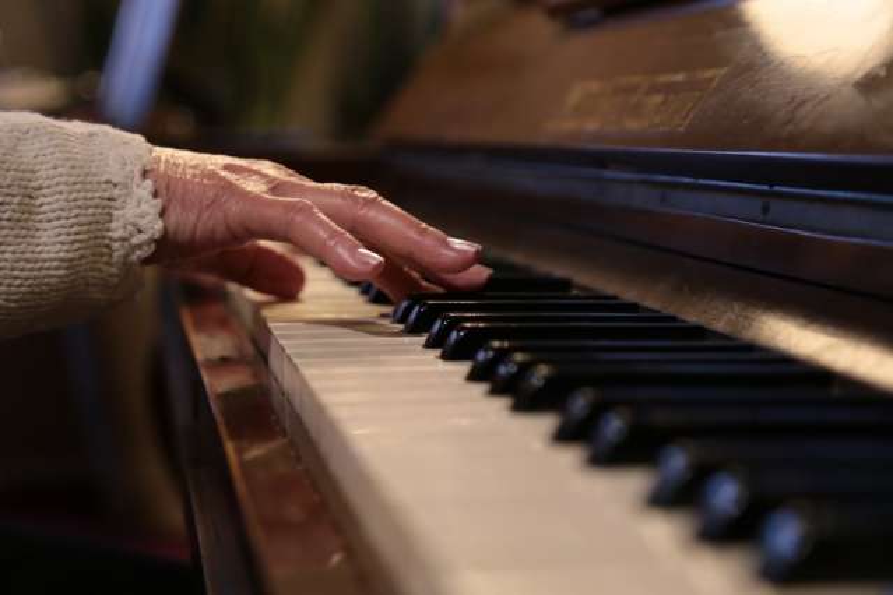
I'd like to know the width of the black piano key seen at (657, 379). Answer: 9 millimetres
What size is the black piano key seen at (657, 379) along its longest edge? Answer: 85 millimetres
